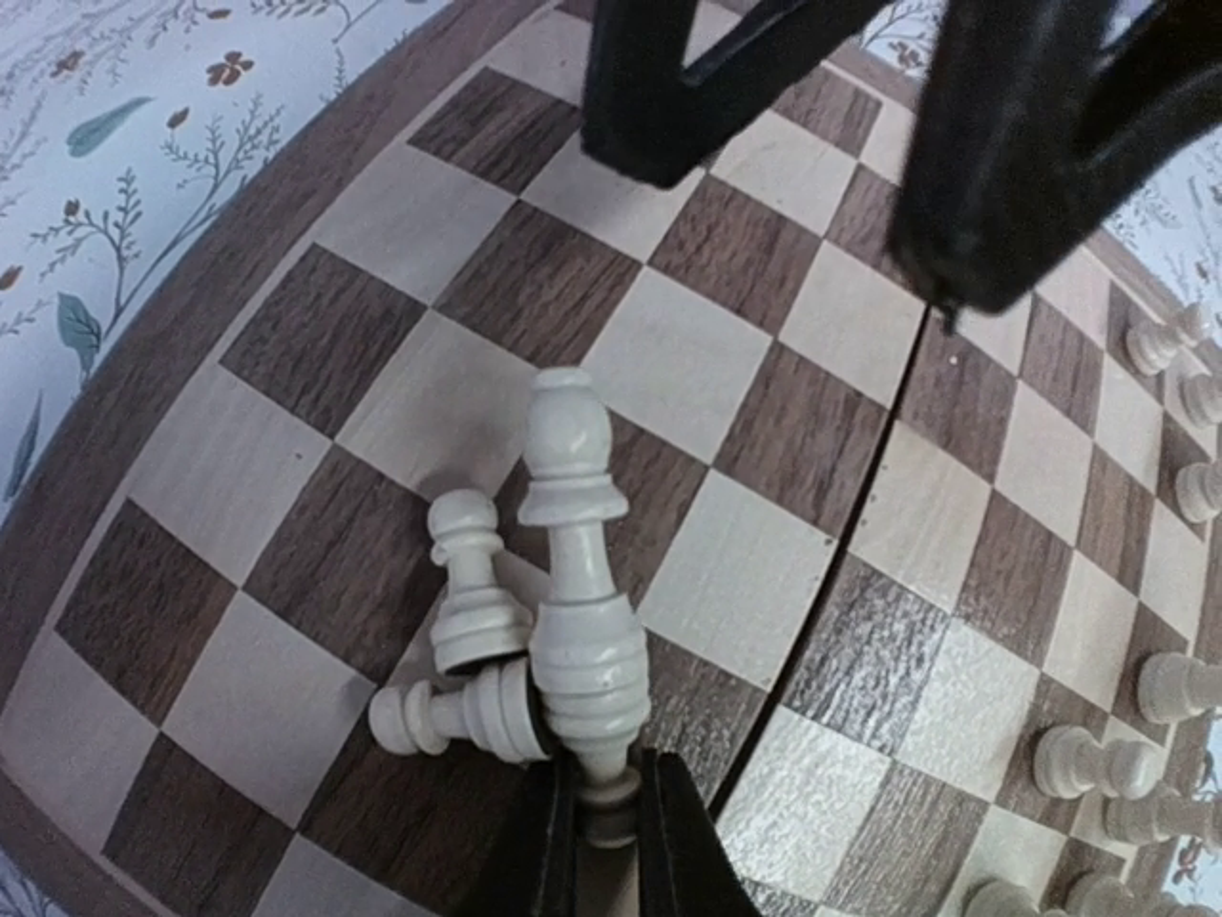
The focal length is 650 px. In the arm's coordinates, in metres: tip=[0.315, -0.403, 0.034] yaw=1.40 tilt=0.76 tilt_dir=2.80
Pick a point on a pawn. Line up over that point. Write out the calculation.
Pawn: pixel (489, 711)
Where the gripper would land: (603, 773)
Offset right in the image ≈ -0.018 m
Offset up in the image ≈ 0.012 m
Image right, in the arm's axes = (cos(yaw), sin(yaw)) = (cos(1.40), sin(1.40)) = (0.170, 0.985)
Image up, in the arm's axes = (-sin(yaw), cos(yaw)) = (-0.985, 0.170)
Move = offset right × image right + offset up × image up = -0.018 × (0.170, 0.985) + 0.012 × (-0.985, 0.170) = (-0.015, -0.016) m
Goal = tip + move = (0.315, -0.403) + (-0.015, -0.016) = (0.300, -0.419) m
Length of the move = √((-0.015)² + (-0.016)²) = 0.022 m
Lined up already (within 0.02 m)? 0.022 ≥ 0.02, so no
